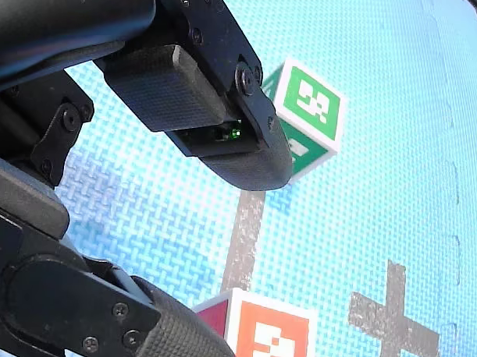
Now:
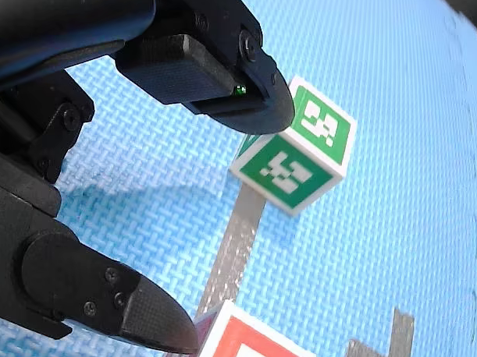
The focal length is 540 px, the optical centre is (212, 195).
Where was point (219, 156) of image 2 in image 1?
hidden
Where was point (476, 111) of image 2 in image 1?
[450, 60]
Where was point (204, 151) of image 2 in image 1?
hidden
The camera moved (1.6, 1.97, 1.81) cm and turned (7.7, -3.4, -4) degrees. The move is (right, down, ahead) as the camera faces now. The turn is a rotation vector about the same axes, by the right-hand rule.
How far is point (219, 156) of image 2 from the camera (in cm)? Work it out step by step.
Match in image 1: hidden, so can't triangulate
Depth by eye ≈ 19.9 cm
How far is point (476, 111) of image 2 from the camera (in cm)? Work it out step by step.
Match in image 1: (450, 60)
Lens distortion: too large to triangulate
Depth by eye ≈ 33.9 cm
